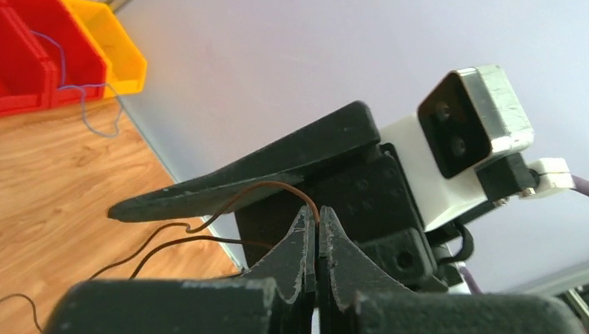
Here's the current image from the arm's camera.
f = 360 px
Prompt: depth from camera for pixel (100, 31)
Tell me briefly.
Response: 783 millimeters, roughly.

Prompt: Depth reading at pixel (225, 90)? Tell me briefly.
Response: Maybe 803 millimeters.

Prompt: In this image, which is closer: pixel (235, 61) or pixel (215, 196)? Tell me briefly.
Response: Pixel (215, 196) is closer.

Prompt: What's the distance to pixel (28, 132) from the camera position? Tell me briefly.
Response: The camera is 581 millimeters from pixel (28, 132).

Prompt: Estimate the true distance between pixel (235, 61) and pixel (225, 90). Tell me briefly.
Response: Somewhere around 68 millimeters.

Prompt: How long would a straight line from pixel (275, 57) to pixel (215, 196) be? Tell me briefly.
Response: Straight line: 645 millimeters.

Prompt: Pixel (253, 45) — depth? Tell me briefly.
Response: About 760 millimeters from the camera.

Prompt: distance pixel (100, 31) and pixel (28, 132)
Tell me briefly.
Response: Close to 307 millimeters.

